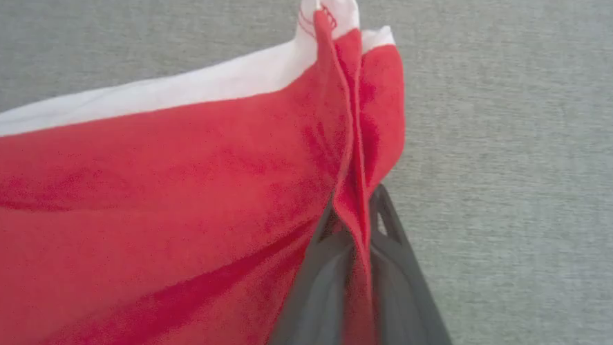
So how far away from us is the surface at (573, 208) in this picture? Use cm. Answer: From the viewpoint of this photo, the surface at (573, 208) is 14.3 centimeters away.
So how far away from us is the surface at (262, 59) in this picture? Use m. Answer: The estimated depth of the surface at (262, 59) from the camera is 0.153 meters.
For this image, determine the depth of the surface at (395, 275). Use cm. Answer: In camera coordinates, the surface at (395, 275) has a depth of 7.0 centimeters.
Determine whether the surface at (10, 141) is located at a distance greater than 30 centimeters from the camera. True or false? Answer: False
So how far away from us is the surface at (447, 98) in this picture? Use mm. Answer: The distance between the lens and the surface at (447, 98) is 154 millimeters.
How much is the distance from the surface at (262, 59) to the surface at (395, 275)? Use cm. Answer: The straight-line distance between the surface at (262, 59) and the surface at (395, 275) is 11.6 centimeters.
